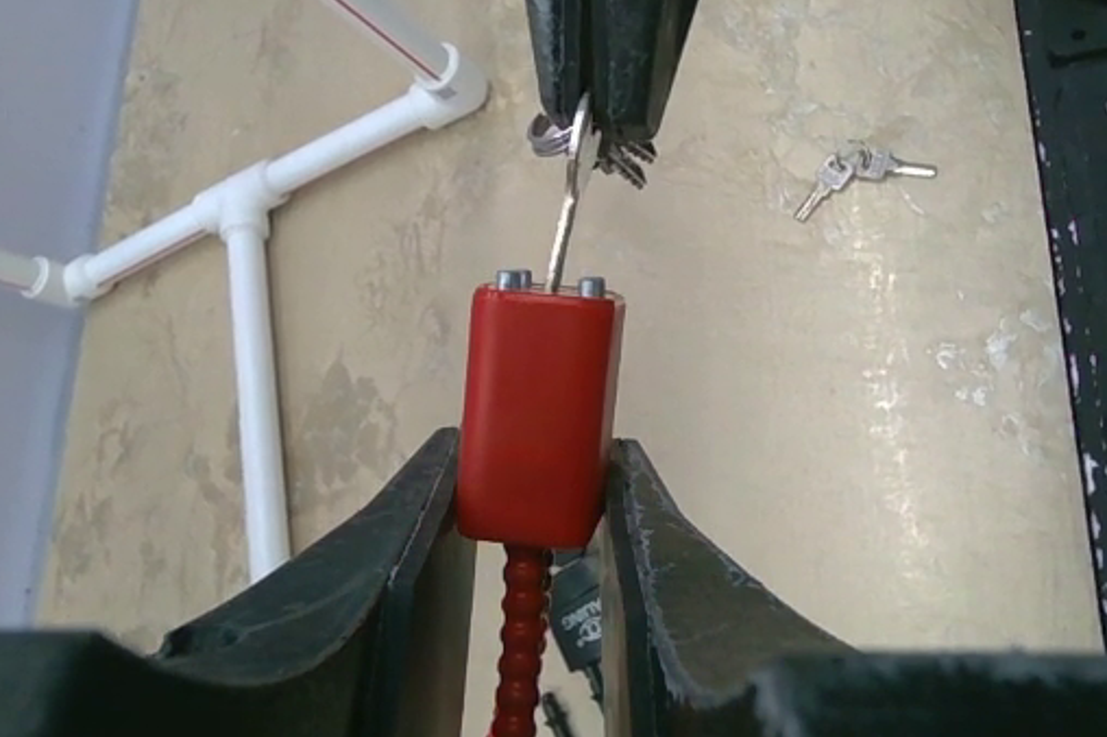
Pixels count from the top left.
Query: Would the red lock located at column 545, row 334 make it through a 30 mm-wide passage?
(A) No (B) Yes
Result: B
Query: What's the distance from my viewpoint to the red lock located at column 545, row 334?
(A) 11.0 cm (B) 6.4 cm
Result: A
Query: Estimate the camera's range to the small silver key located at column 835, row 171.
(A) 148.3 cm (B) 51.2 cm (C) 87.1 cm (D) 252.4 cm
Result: B
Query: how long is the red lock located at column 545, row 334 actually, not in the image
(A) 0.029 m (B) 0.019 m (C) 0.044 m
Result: A
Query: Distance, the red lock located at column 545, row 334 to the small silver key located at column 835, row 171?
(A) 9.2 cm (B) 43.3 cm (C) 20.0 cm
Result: B
